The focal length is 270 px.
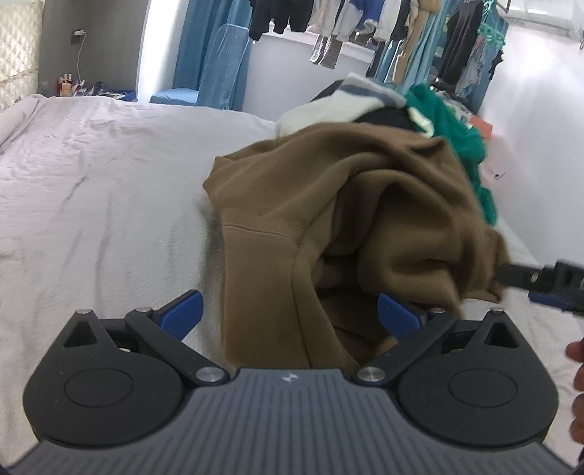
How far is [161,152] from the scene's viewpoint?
555mm

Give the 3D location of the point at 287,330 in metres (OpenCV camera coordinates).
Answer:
(-0.005, 0.075, 0.193)

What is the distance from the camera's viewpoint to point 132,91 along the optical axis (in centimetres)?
123.2

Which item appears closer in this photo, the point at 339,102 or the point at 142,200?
the point at 142,200

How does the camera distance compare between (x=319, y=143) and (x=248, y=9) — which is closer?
(x=319, y=143)

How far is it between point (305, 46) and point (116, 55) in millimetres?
1498

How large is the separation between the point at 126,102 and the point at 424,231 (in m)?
0.985

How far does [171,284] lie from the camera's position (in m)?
0.306

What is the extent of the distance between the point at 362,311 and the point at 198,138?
0.578 meters

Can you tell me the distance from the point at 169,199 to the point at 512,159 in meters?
2.110

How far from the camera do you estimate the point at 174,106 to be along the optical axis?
0.809 meters

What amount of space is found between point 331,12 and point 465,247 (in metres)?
1.792

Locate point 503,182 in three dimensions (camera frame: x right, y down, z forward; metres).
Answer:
(1.507, -0.333, 1.549)

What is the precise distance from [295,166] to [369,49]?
223.2 cm

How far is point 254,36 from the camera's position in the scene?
1221 mm

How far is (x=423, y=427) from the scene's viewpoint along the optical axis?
0.042 meters

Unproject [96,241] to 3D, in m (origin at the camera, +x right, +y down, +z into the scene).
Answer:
(-0.285, 0.018, 0.318)

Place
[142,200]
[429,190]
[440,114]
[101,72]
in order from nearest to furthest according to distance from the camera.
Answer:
[429,190] < [142,200] < [440,114] < [101,72]

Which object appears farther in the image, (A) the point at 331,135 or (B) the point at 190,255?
(B) the point at 190,255

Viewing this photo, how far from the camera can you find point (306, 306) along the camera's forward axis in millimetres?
187

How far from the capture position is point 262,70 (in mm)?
2060

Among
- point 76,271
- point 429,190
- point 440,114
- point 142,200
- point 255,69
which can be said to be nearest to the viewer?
point 429,190

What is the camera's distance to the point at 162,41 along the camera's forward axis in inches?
53.81
